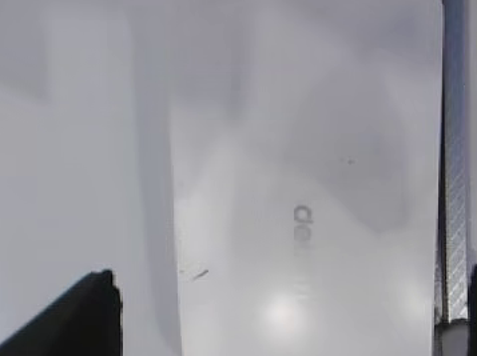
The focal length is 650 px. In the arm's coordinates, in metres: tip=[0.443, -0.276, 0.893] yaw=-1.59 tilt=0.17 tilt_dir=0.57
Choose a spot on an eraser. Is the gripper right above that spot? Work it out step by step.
Eraser: at (303, 212)
Going straight down, the gripper lands at: (304, 224)
Offset right in the picture ≈ 0.000 m
Offset up in the picture ≈ 0.004 m
Picture right, in the arm's axes = (cos(yaw), sin(yaw)) = (cos(-1.59), sin(-1.59)) = (-0.019, -1.000)
Picture up, in the arm's axes = (-sin(yaw), cos(yaw)) = (1.000, -0.019)
Move = offset right * picture right + offset up * picture up = 0.000 * (-0.019, -1.000) + 0.004 * (1.000, -0.019) = (0.004, 0.000) m
Goal = tip + move = (0.443, -0.276) + (0.004, 0.000) = (0.447, -0.276) m
Distance to move = sqrt(0.004^2 + 0.000^2) = 0.004 m
Lined up (within 0.02 m)? 0.004 < 0.02, so yes
